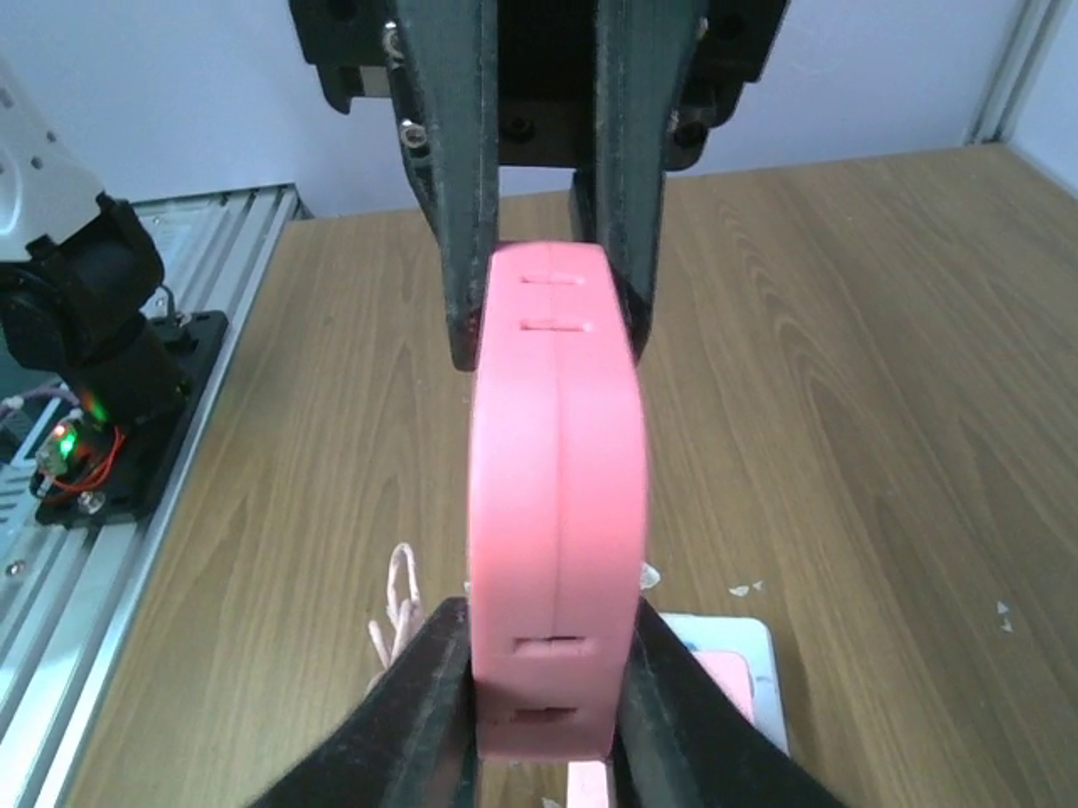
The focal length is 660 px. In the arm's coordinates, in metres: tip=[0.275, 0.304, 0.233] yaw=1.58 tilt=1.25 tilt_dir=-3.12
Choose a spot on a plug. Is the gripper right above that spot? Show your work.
Plug: pixel (556, 489)
Where the gripper would land: (545, 633)
Gap right in the image: about 0.003 m
Gap up in the image: about -0.007 m, after correcting for the viewing angle (in raw pixels, the point is above the landing spot)
Image right, in the arm's axes = (cos(yaw), sin(yaw)) = (cos(1.58), sin(1.58)) = (-0.009, 1.000)
Image up, in the arm's axes = (-sin(yaw), cos(yaw)) = (-1.000, -0.009)
Move = gap right * image right + gap up * image up = 0.003 * (-0.009, 1.000) + (-0.007) * (-1.000, -0.009) = (0.007, 0.003) m
New position = tip + move = (0.275, 0.304) + (0.007, 0.003) = (0.282, 0.307) m
Distance to move = sqrt(0.007^2 + 0.003^2) = 0.008 m
Lined up (within 0.02 m)? 0.008 < 0.02, so yes
